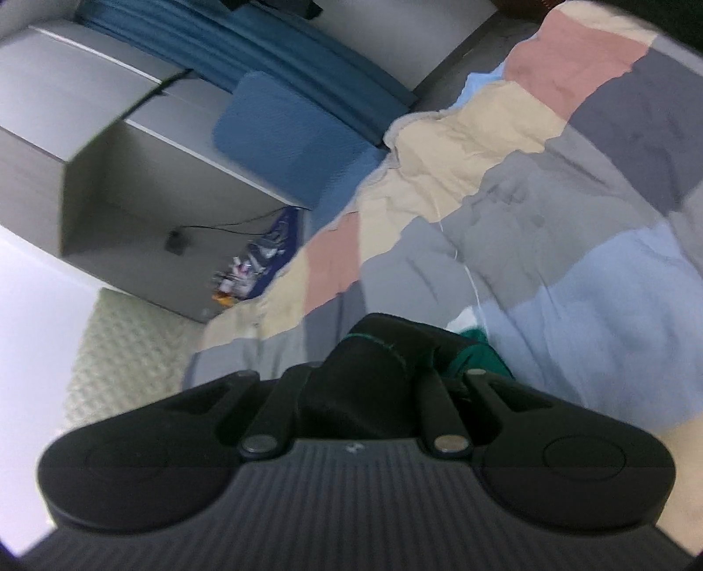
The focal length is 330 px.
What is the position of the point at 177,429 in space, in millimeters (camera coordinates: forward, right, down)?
(55, -37, 32)

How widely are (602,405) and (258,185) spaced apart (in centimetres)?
134.1

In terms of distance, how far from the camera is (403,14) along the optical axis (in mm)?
1452

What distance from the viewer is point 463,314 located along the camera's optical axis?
1.087 ft

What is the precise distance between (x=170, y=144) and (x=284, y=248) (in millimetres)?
644

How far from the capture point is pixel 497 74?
1.368ft

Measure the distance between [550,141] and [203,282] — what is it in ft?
4.700

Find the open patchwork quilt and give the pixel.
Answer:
(549,246)

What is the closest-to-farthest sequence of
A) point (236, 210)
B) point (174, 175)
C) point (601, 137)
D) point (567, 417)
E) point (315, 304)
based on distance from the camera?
1. point (567, 417)
2. point (601, 137)
3. point (315, 304)
4. point (174, 175)
5. point (236, 210)

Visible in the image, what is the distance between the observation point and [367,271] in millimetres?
519

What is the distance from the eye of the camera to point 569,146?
0.276 m

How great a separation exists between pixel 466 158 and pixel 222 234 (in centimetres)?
128.7

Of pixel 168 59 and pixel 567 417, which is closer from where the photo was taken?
pixel 567 417

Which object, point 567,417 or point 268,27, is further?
point 268,27

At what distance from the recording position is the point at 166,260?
1.295 metres

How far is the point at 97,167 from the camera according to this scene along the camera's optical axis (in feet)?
3.130

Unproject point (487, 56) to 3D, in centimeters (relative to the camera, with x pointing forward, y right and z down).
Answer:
(145.9, 74.6, -125.8)

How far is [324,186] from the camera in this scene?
129.9 cm
